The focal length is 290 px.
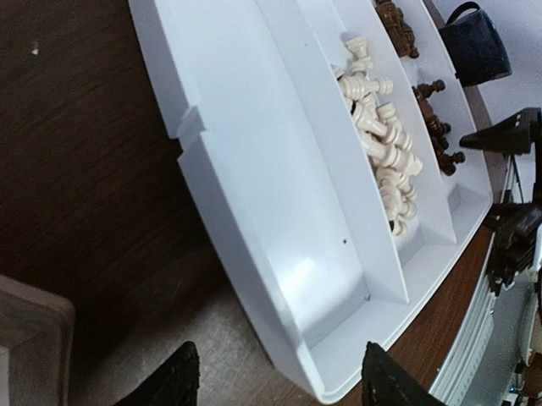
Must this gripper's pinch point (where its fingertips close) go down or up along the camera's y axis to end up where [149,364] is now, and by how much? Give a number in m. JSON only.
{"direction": "down", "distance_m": 0.020}

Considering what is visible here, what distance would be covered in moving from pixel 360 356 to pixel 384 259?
0.06 metres

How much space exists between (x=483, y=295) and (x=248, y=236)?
0.39m

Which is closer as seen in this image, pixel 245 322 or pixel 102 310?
pixel 102 310

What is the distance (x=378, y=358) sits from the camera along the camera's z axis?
3.12 inches

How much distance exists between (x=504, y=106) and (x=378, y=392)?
55.8 centimetres

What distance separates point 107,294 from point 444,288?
0.939 ft

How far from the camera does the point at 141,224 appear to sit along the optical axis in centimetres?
11.7

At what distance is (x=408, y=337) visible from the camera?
21.4 centimetres

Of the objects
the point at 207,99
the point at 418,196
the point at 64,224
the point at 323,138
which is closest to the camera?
the point at 64,224

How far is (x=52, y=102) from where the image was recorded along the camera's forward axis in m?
0.10

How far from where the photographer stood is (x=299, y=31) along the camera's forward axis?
0.14 metres

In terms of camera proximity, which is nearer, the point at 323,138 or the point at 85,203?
the point at 85,203

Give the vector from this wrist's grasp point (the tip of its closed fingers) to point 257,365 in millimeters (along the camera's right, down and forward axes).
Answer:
(-13, 32, 47)

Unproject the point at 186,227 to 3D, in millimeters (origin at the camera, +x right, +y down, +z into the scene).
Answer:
(-43, 7, 128)

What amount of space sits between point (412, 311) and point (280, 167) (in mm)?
114

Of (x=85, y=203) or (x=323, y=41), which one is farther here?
(x=323, y=41)

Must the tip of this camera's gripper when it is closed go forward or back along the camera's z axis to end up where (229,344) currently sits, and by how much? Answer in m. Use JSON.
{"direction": "forward", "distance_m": 0.040}

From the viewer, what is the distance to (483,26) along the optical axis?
0.695 ft

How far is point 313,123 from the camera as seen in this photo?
164 mm

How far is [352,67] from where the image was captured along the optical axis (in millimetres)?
188

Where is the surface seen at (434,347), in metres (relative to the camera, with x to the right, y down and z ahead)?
(0.160, 0.140, 0.240)

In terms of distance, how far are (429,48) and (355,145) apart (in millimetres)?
191

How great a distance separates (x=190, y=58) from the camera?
12.8 cm

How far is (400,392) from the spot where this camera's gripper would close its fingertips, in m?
0.05

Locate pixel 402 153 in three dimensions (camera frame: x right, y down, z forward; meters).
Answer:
(0.085, -0.039, 0.180)

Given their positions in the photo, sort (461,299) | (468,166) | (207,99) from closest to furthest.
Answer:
1. (207,99)
2. (468,166)
3. (461,299)
